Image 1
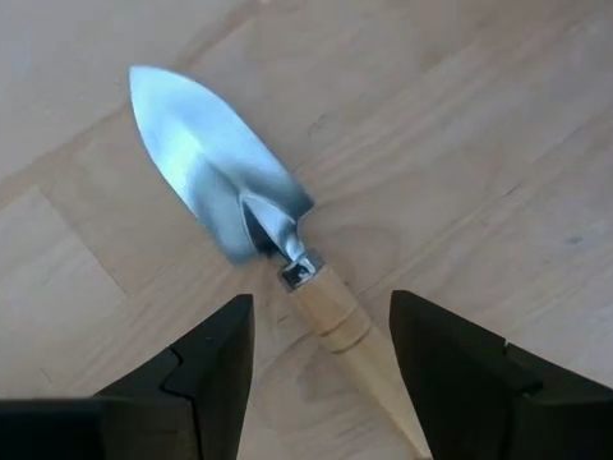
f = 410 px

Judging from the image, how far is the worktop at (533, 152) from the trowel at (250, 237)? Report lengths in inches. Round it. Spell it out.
Four inches

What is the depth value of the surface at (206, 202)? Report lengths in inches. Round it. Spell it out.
Five inches

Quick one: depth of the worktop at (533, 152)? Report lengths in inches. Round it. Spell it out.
Six inches

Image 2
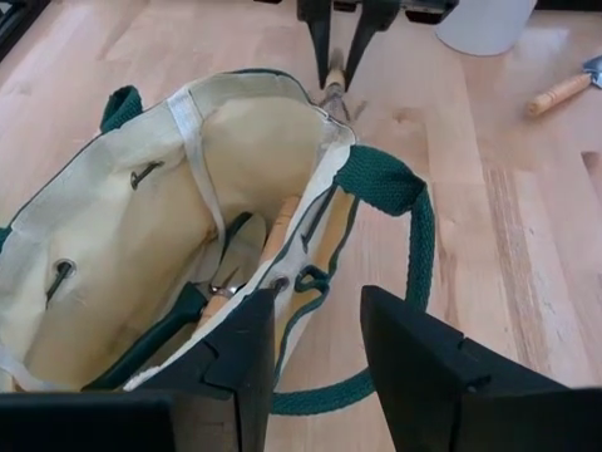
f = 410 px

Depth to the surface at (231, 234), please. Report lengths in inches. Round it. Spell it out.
Twelve inches

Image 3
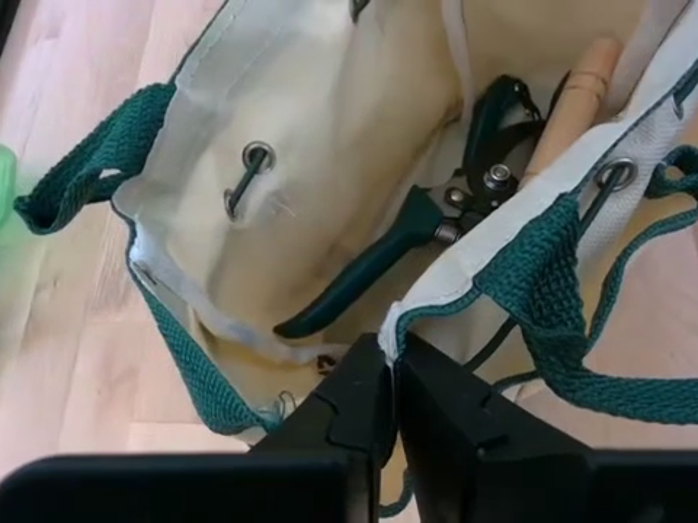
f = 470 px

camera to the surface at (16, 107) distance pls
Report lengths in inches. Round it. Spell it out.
Fifteen inches

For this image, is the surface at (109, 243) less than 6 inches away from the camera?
No

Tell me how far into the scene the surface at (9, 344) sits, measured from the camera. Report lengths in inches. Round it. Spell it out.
Twelve inches

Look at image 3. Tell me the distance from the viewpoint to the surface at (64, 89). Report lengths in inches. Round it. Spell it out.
Fifteen inches

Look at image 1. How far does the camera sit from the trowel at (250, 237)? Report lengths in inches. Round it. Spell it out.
Five inches

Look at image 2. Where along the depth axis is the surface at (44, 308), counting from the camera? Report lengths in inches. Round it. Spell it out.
Seven inches

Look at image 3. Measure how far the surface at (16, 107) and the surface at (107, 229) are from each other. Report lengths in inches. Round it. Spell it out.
Seven inches

